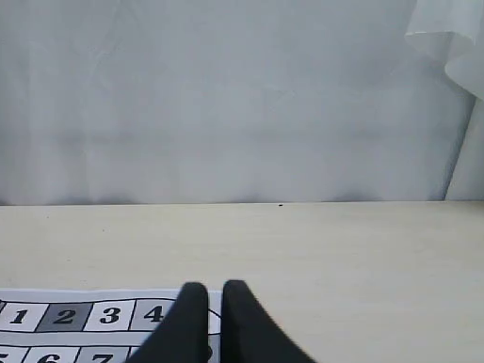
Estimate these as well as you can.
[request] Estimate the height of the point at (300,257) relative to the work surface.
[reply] Approximately 0.0 inches.
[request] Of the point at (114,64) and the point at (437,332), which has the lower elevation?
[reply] The point at (437,332).
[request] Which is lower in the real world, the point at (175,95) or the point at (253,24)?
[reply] The point at (175,95).
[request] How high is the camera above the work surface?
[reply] Approximately 11.8 inches.
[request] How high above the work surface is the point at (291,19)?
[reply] Approximately 10.7 inches.
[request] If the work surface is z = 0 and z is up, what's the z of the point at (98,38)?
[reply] Approximately 9.8 inches.
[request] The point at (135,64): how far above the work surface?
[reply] Approximately 8.5 inches.
